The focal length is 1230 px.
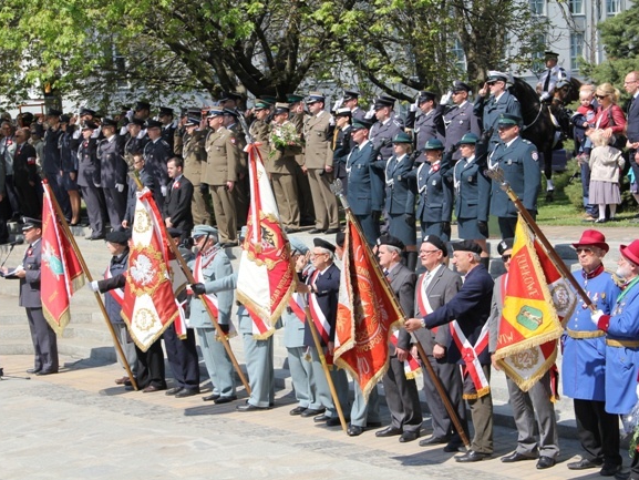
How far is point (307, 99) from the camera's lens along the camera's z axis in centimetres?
1819

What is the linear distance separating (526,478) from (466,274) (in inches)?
71.6

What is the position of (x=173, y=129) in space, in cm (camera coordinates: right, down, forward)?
(-234, -177, 1971)

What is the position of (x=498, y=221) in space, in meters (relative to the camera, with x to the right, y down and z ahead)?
(1.98, -0.21, 13.60)

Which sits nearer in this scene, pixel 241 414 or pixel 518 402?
pixel 518 402

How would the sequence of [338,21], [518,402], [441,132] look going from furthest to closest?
[338,21], [441,132], [518,402]

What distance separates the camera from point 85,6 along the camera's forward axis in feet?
63.3

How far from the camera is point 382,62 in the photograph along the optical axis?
21006 millimetres

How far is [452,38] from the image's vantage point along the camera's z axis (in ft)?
72.3

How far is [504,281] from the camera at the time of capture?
10047 millimetres

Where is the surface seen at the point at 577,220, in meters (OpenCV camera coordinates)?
(3.58, -0.28, 17.06)

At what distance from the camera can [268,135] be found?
710 inches

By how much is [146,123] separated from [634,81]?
25.2 ft

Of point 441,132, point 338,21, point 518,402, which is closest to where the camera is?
point 518,402

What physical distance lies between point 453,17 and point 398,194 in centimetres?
793

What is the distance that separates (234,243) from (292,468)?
27.6 ft

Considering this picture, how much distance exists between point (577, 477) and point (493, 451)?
101cm

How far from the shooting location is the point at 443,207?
1422cm

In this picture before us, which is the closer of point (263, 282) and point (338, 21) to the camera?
point (263, 282)

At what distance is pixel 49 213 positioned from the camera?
47.5 feet

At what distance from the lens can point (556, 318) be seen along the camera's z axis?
368 inches

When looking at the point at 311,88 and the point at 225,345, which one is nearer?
the point at 225,345

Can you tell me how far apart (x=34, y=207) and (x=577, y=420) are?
575 inches
